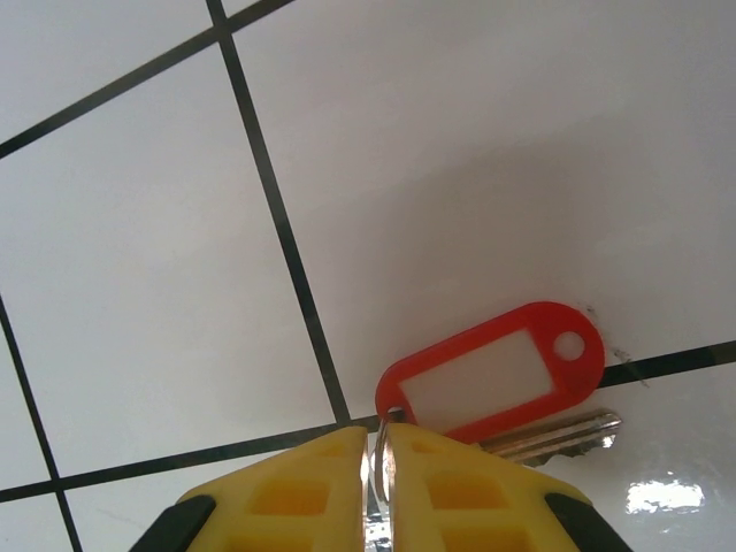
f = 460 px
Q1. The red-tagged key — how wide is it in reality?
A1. 23 mm

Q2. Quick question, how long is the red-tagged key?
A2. Roughly 44 mm at its longest.

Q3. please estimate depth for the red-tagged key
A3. Maybe 96 mm.

